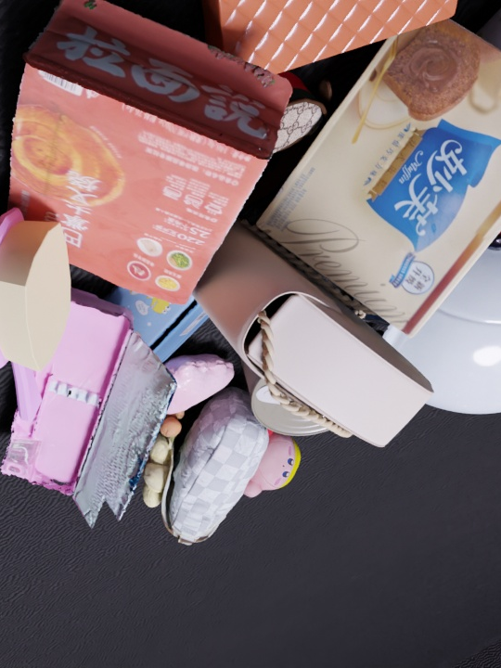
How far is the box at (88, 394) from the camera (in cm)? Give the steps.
Opposite edges: (123, 307), (50, 489)
Actual span ~ 18.6 cm
Span in the image = sqrt((123 - 50)**2 + (489 - 307)**2) = 196 px
Focal length ~ 850 px
Distance from the camera = focal length * actual span / span in the image = 850 * 18.6 / 196 = 80.7 cm
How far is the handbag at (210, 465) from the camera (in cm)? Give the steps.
Opposite edges: (248, 402), (175, 537)
Actual span ~ 17.5 cm
Span in the image = sqrt((248 - 175)**2 + (537 - 402)**2) = 153 px
Distance from the camera = focal length * actual span / span in the image = 850 * 17.5 / 153 = 97.2 cm
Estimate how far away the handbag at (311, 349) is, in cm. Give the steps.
Opposite edges: (201, 279), (393, 439)
Actual span ~ 20.9 cm
Span in the image = sqrt((393 - 201)**2 + (439 - 279)**2) = 250 px
Distance from the camera = focal length * actual span / span in the image = 850 * 20.9 / 250 = 71.1 cm
